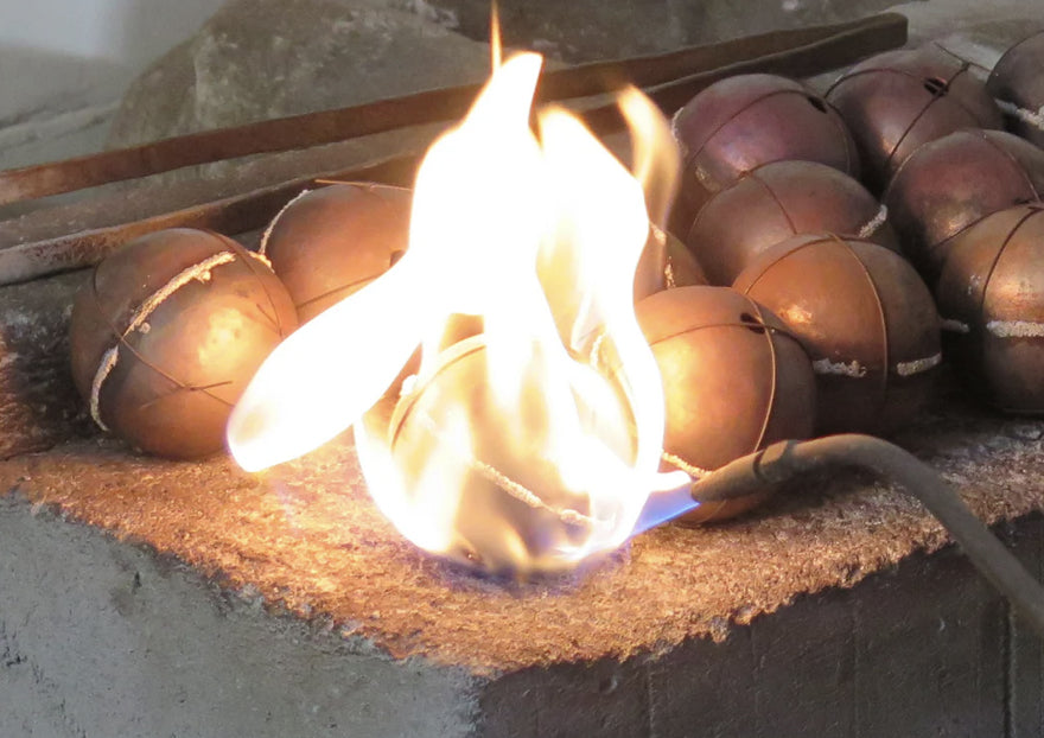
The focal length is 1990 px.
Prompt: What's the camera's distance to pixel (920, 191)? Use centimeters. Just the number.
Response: 80.5

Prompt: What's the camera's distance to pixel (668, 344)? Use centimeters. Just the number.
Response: 66.8

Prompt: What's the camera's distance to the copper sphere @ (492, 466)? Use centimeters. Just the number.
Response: 62.7

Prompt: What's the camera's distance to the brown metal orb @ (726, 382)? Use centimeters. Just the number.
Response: 65.9

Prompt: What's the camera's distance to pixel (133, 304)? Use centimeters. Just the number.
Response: 72.0

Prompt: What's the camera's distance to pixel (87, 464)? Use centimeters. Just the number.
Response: 76.3

